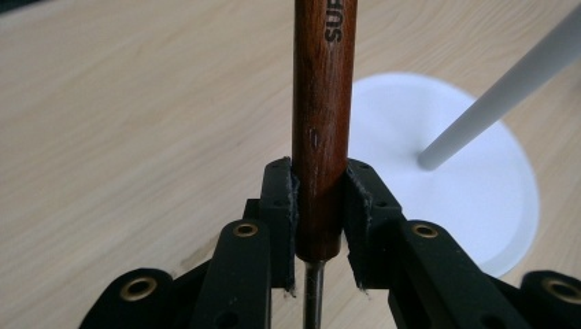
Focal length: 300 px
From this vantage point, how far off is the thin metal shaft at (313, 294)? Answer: 4.1 in.
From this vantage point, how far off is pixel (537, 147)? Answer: 12.3 in.
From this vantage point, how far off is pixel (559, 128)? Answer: 13.0 in.
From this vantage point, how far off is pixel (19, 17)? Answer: 11.8 in.
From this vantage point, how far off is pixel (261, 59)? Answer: 12.5 in.
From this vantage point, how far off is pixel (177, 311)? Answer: 2.4 in.
